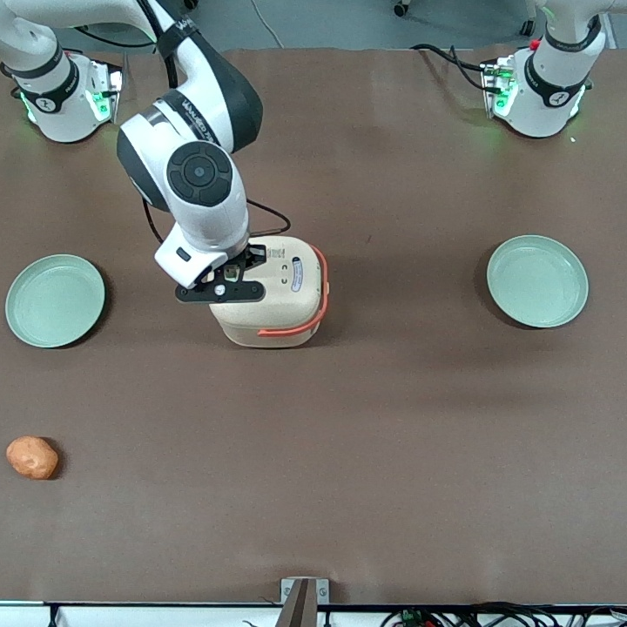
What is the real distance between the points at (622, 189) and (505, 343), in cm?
45.4
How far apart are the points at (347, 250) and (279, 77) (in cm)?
46.5
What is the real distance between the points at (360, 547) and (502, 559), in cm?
24.2
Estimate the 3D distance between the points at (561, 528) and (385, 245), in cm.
61.4
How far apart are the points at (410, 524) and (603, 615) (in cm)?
34.1
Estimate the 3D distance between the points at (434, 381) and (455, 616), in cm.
39.9
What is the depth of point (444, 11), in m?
2.502
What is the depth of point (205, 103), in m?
0.642
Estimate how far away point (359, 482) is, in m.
1.026
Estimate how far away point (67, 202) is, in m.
1.241
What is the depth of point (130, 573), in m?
0.981
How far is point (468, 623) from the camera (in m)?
0.948
